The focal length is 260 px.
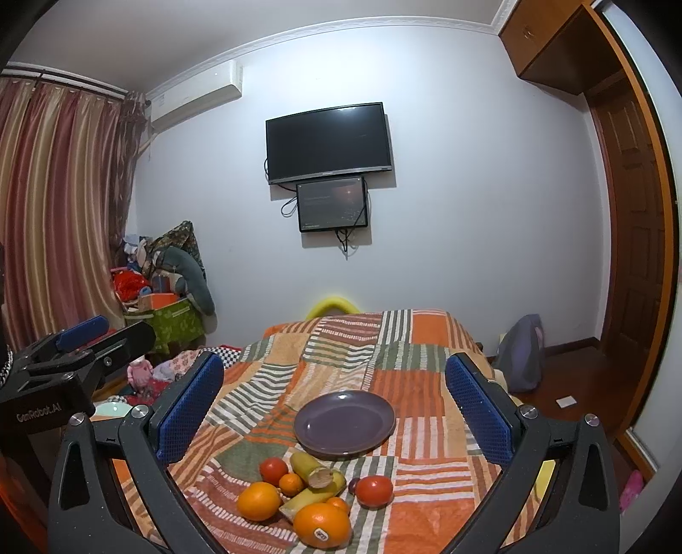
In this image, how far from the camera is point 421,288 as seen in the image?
1.495 meters

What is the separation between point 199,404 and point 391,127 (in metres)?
1.632

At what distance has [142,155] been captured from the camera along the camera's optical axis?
1.668m

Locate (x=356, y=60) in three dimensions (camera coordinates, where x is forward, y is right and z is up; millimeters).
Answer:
(1268, 149, 1462)

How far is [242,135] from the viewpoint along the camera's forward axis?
4.919 ft

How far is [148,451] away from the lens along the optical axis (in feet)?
0.158

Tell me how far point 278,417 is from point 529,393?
4.762ft

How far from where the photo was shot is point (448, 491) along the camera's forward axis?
252mm

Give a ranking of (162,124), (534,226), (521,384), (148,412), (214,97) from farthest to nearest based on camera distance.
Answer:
(162,124) > (214,97) > (534,226) > (521,384) > (148,412)

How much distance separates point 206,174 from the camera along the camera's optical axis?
5.230 feet

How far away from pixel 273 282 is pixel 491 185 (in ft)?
4.905

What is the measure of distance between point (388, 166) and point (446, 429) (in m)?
1.307

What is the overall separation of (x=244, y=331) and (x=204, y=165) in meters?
1.225

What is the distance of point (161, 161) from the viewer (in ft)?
5.388

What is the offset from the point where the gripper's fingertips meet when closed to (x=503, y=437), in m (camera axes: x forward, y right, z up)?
(-0.067, 0.054, -0.014)

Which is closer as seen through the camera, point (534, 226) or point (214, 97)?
point (534, 226)

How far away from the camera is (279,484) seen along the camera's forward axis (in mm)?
292

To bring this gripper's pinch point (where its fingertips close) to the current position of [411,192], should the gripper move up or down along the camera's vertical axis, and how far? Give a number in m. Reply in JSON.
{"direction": "up", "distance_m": 0.550}

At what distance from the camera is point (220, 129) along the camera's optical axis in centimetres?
151.5

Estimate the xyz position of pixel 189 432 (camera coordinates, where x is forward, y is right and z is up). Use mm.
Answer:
(76, -54, -56)

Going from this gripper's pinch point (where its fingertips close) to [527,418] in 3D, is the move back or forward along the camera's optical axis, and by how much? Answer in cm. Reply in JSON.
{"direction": "back", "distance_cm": 6.9}

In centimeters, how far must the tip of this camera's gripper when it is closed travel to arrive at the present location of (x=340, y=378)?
55.8

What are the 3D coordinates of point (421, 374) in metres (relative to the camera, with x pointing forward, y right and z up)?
(0.589, 0.215, -0.224)

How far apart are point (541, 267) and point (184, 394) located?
1.877 m

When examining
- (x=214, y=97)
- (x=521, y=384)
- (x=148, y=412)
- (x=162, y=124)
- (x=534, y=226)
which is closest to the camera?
(x=148, y=412)

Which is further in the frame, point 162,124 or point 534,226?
point 162,124

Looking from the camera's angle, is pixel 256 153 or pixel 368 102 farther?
pixel 256 153
